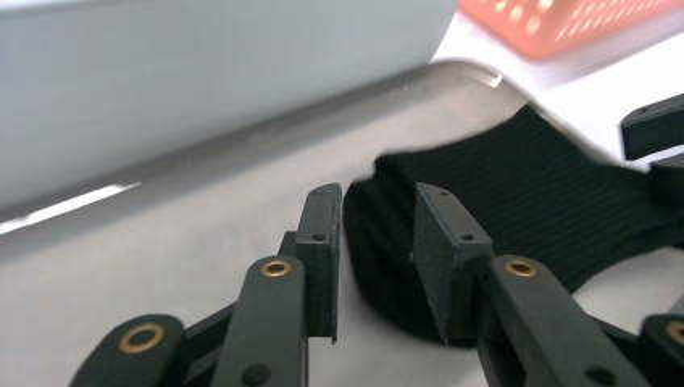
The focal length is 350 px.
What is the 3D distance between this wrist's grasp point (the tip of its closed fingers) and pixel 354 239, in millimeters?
28

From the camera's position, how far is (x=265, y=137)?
0.177 metres

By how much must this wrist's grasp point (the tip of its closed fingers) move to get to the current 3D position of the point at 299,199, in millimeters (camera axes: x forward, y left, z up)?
(45, 29, 5)

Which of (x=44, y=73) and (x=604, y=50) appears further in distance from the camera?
(x=604, y=50)

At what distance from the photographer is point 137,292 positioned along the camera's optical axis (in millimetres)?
127

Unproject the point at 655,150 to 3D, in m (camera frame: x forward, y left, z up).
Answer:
(0.168, -0.151, 0.021)

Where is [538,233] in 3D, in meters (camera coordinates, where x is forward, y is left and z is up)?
(0.150, -0.084, -0.017)

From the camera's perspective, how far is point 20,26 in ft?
0.306

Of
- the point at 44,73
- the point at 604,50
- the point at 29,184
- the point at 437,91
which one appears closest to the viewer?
the point at 44,73

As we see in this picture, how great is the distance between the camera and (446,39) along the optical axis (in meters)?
0.253

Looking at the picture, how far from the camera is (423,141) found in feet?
0.623

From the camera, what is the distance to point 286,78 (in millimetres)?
162

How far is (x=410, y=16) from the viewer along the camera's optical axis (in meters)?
0.177

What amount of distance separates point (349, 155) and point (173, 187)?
8.3 centimetres

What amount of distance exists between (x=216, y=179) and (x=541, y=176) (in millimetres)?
156

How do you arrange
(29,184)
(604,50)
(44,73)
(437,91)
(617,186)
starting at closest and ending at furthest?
(44,73)
(29,184)
(617,186)
(437,91)
(604,50)

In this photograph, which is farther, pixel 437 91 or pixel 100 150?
pixel 437 91

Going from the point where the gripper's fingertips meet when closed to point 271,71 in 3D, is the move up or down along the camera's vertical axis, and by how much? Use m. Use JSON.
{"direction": "up", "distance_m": 0.061}

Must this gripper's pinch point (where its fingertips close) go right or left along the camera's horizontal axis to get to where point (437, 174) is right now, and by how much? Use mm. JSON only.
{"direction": "right", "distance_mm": 36}

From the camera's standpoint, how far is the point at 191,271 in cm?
13.4

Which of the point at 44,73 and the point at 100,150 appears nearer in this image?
the point at 44,73

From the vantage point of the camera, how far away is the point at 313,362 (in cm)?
12.2

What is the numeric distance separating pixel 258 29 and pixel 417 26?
93mm

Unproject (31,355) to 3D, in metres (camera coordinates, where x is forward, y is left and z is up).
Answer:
(0.112, 0.100, -0.052)

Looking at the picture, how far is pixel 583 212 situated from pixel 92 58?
0.662ft

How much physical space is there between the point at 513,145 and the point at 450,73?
0.069 m

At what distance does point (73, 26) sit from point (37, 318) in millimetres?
96
